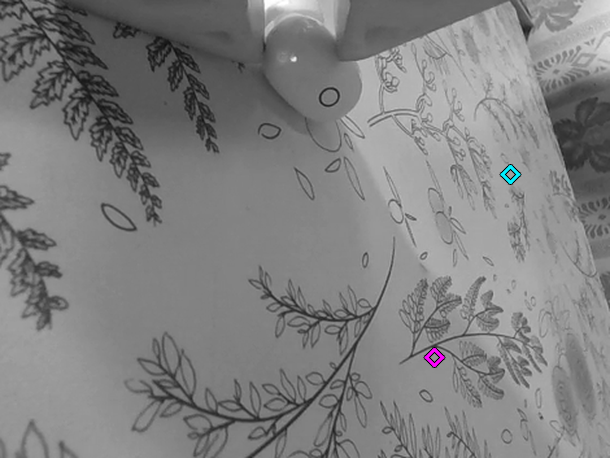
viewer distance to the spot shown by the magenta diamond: 12.1 cm.
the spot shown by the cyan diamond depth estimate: 23.5 cm.
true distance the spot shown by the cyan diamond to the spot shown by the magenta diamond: 14.2 cm.
